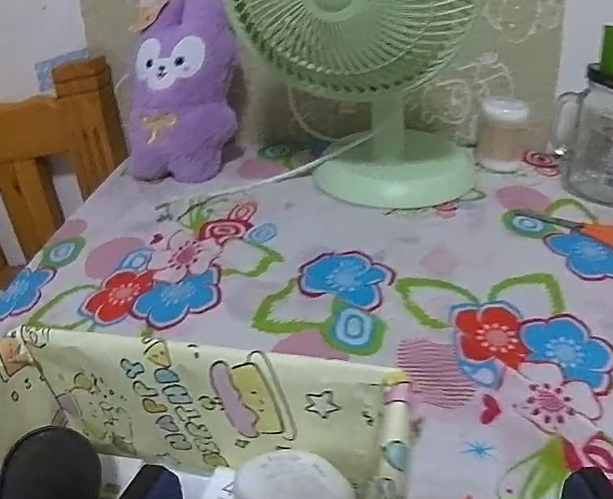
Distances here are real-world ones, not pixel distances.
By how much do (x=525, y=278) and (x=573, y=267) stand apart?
0.161 feet

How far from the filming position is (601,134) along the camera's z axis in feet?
1.52

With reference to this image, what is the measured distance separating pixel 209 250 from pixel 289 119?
0.861 ft

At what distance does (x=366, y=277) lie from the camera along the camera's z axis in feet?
1.35

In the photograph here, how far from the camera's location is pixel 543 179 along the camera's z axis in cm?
54.5

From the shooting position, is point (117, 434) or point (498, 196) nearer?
point (117, 434)

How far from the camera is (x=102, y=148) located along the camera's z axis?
2.161 feet

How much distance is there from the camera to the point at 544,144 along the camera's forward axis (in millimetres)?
613

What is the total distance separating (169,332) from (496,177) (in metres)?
0.38

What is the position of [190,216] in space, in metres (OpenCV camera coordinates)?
(-0.116, -0.035, 0.521)

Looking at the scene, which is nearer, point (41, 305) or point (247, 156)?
point (41, 305)

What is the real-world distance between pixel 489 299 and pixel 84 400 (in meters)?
0.28

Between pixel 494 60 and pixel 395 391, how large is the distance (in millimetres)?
515

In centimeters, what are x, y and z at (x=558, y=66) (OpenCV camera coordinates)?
(29.4, -23.2, 56.1)

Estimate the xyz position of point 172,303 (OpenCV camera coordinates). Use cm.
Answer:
(-10.5, 4.0, 40.2)

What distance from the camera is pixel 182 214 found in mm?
525

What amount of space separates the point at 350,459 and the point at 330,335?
0.466ft

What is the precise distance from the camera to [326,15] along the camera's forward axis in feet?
1.25

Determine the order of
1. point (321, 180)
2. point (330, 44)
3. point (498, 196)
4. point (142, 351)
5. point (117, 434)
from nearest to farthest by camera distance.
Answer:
point (142, 351)
point (117, 434)
point (330, 44)
point (498, 196)
point (321, 180)

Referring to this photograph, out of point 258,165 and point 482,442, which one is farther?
point 258,165

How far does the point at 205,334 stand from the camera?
1.207 ft

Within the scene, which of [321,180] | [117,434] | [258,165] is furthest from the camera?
[258,165]

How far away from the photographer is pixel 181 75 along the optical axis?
54.8cm
